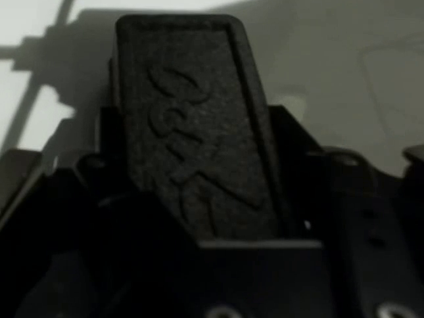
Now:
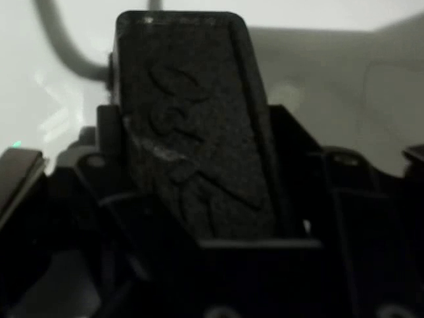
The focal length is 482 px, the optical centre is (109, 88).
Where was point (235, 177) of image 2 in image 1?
moved
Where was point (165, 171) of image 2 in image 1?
moved
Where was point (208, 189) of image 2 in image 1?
moved
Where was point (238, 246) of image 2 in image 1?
on the gripper
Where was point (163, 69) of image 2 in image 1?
moved
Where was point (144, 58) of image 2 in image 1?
moved
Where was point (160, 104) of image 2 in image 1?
moved
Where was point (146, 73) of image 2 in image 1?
moved
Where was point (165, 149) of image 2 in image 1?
moved
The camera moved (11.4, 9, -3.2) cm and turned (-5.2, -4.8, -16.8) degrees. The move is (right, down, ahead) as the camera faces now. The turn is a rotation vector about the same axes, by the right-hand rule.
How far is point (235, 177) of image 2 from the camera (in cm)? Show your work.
Same point in image 1: it moved, so can't triangulate
Depth by eye ≈ 13.5 cm
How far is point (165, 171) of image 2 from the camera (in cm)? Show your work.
Same point in image 1: it moved, so can't triangulate
Depth by eye ≈ 13.5 cm
